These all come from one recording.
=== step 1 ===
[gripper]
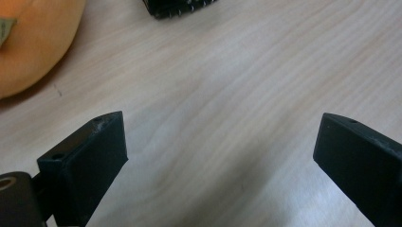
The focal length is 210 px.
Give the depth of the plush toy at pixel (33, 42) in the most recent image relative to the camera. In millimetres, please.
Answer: around 125 mm
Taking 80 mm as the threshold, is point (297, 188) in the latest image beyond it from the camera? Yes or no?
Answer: yes
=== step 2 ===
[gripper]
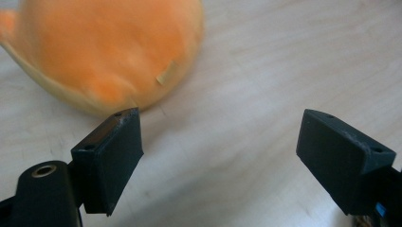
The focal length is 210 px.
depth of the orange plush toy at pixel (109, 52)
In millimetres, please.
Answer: around 139 mm
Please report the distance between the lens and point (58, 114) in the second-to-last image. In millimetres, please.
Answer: around 142 mm
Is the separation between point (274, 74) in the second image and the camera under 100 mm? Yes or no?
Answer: no
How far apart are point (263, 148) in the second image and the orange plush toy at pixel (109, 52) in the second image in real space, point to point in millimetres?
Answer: around 141 mm
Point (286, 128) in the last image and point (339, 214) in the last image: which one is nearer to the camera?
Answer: point (339, 214) in the last image
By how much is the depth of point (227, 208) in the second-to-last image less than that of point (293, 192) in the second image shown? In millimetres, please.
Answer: 42 mm
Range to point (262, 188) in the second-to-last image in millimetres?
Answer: around 123 mm
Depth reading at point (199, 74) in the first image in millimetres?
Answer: around 153 mm
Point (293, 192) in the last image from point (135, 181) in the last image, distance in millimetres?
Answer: around 125 mm
